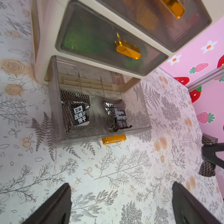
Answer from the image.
The top drawer at column 162, row 15, left or right of the fingertips, and how much in centimeters?
right 4.9 cm
From the tips of the fingers, how far forward along the approach axis is the top drawer at column 162, row 15 in centimeters?
13.5 cm
